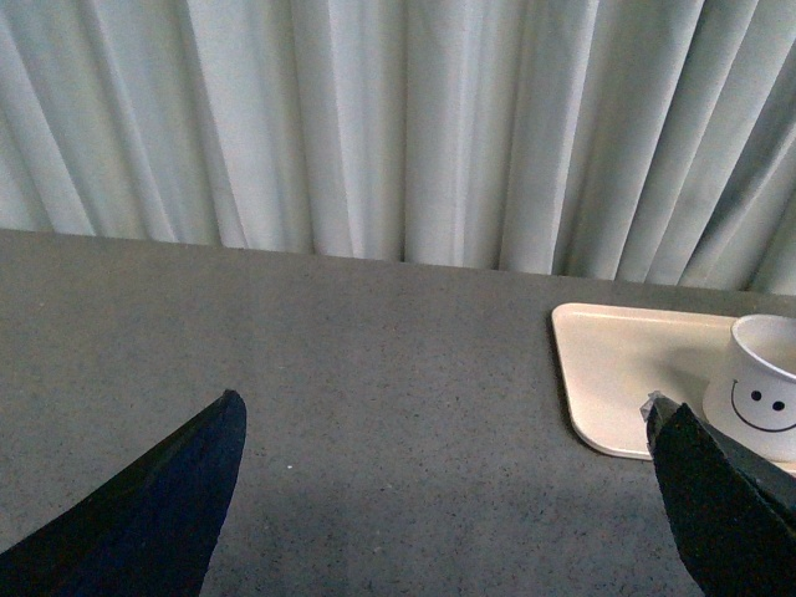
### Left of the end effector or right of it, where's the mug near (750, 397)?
right

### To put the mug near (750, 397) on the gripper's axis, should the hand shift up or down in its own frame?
down

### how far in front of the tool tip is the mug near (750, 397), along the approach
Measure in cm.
22.3

